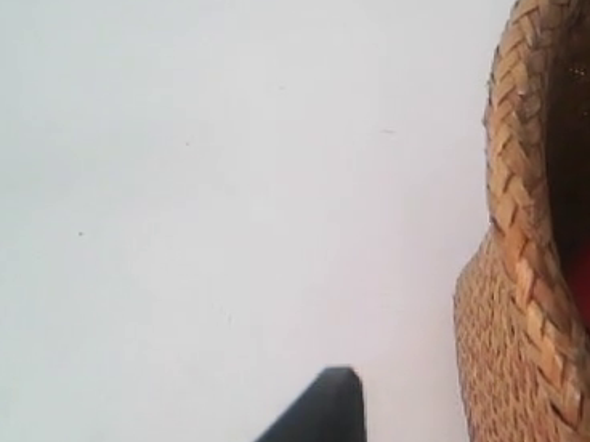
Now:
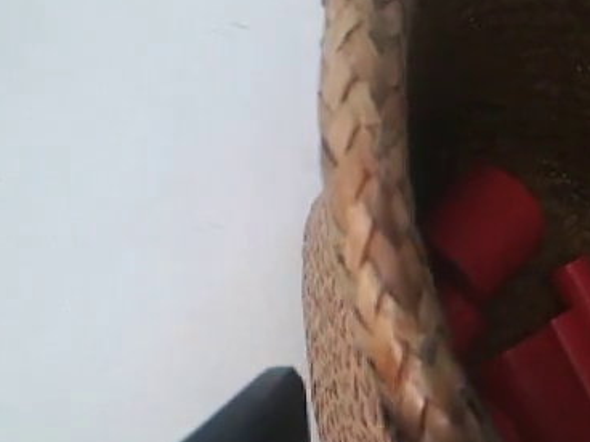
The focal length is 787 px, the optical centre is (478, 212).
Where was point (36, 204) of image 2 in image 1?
[239, 291]
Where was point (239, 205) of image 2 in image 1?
[395, 284]
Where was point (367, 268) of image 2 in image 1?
[533, 304]
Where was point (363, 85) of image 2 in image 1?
[517, 179]
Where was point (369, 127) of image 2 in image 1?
[524, 207]
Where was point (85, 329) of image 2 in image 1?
[282, 392]
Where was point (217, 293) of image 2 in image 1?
[382, 359]
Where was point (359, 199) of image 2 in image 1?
[523, 257]
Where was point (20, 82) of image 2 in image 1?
[223, 194]
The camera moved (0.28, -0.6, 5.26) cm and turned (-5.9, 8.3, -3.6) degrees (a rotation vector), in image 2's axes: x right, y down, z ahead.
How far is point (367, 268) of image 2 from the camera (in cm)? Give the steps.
Match in image 1: (533, 304)
Lens distortion: small
Corrected for the turn = (533, 304) rotated by (5.9, -8.3, 3.6) degrees = (415, 222)
Parallax in x = 415 − 367 = 48 px
Pixels from centre = 415 − 478 = -63 px
Depth = (focal length × move right − pixels from centre × move ahead) / parallax = (787 × 0.28 − (-63) × 5.26) / 48 = (220.36 − (-331.38)) / 48 = 551.74 / 48 = 11.5 cm
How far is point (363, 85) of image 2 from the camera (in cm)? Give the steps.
Match in image 1: (517, 179)
Lens distortion: small
Corrected for the turn = (517, 179) rotated by (5.9, -8.3, 3.6) degrees = (407, 96)
Parallax in x = 407 − 363 = 44 px
Pixels from centre = 407 − 478 = -71 px
Depth = (focal length × move right − pixels from centre × move ahead) / parallax = (787 × 0.28 − (-71) × 5.26) / 44 = (220.36 − (-373.46)) / 44 = 593.82 / 44 = 13.5 cm
